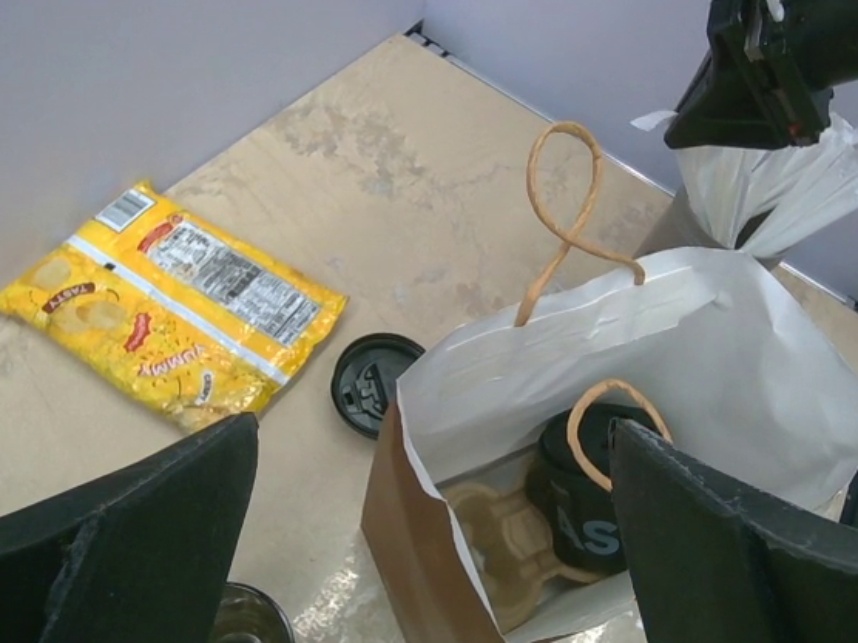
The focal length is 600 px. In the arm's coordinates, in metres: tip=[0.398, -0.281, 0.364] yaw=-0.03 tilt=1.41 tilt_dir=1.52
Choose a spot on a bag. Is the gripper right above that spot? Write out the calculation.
Bag: at (753, 392)
Going straight down, the gripper lands at: (379, 616)
Error right in the picture ≈ 0.195 m
Error up in the picture ≈ 0.092 m
Picture right, in the arm's axes = (cos(yaw), sin(yaw)) = (cos(-0.03), sin(-0.03)) = (1.000, -0.030)
Picture up, in the arm's axes = (-sin(yaw), cos(yaw)) = (0.030, 1.000)
Move = error right * picture right + error up * picture up = 0.195 * (1.000, -0.030) + 0.092 * (0.030, 1.000) = (0.198, 0.086) m
Goal = tip + move = (0.398, -0.281) + (0.198, 0.086) = (0.596, -0.195) m
Length of the move = sqrt(0.198^2 + 0.086^2) = 0.216 m
Lined up (within 0.02 m)? 0.216 >= 0.02, so no
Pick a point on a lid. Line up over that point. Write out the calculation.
Lid: at (369, 369)
Going straight down, the gripper lands at: (379, 616)
Error right in the picture ≈ -0.022 m
Error up in the picture ≈ 0.190 m
Picture right, in the arm's axes = (cos(yaw), sin(yaw)) = (cos(-0.03), sin(-0.03)) = (1.000, -0.030)
Picture up, in the arm's axes = (-sin(yaw), cos(yaw)) = (0.030, 1.000)
Move = error right * picture right + error up * picture up = -0.022 * (1.000, -0.030) + 0.190 * (0.030, 1.000) = (-0.016, 0.191) m
Goal = tip + move = (0.398, -0.281) + (-0.016, 0.191) = (0.382, -0.090) m
Length of the move = sqrt((-0.016)^2 + 0.191^2) = 0.192 m
Already lined up (within 0.02 m)? 0.192 >= 0.02, so no
